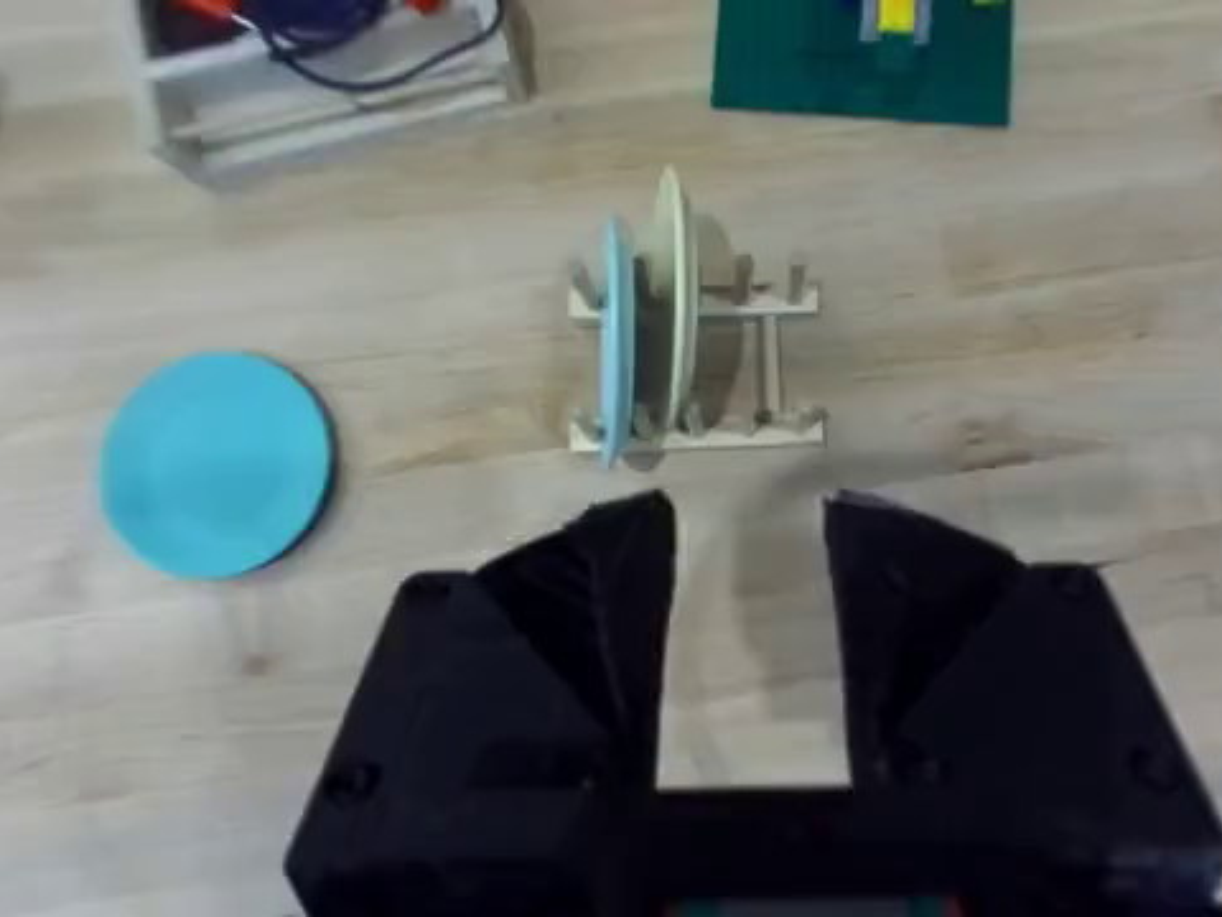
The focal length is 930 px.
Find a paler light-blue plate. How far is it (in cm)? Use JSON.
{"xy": [217, 444], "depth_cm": 47.2}
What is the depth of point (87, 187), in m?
0.49
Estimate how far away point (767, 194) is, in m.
0.49
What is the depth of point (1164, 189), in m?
0.50
